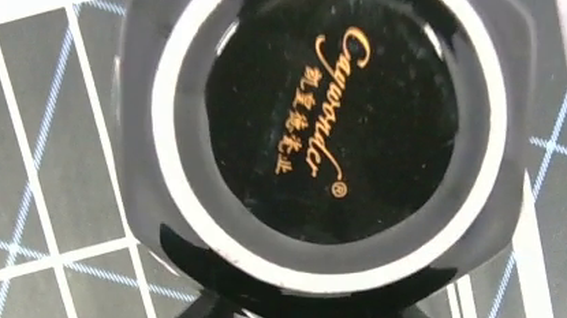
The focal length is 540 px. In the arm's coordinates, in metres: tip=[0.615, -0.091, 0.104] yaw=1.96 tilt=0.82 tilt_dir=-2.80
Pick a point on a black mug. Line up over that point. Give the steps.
Black mug: pixel (323, 77)
Going straight down, the gripper lands at: (302, 292)
Gap right in the picture ≈ 0.001 m
Gap up in the picture ≈ 0.044 m
Picture right, in the arm's axes = (cos(yaw), sin(yaw)) = (cos(1.96), sin(1.96)) = (-0.379, 0.925)
Picture up, in the arm's axes = (-sin(yaw), cos(yaw)) = (-0.925, -0.379)
Move = gap right · picture right + gap up · picture up = 0.001 · (-0.379, 0.925) + 0.044 · (-0.925, -0.379) = (-0.041, -0.016) m
New position = tip + move = (0.615, -0.091) + (-0.041, -0.016) = (0.574, -0.107) m
Length of the move = √((-0.041)² + (-0.016)²) = 0.044 m
Lined up to begin with (within 0.02 m)? 0.044 ≥ 0.02, so no
